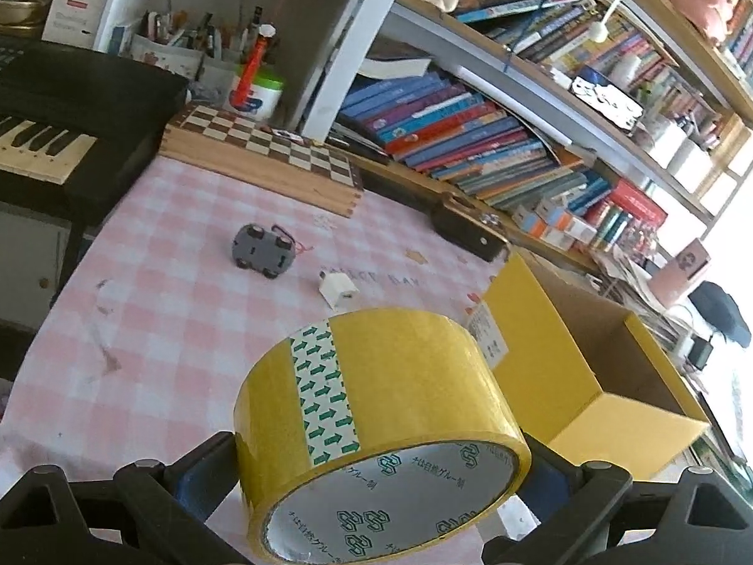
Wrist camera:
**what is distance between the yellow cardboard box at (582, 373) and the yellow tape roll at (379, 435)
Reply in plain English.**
I get 12.6 inches.

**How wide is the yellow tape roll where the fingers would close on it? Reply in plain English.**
2.7 inches, roughly.

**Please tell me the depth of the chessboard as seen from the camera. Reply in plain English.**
Roughly 22.6 inches.

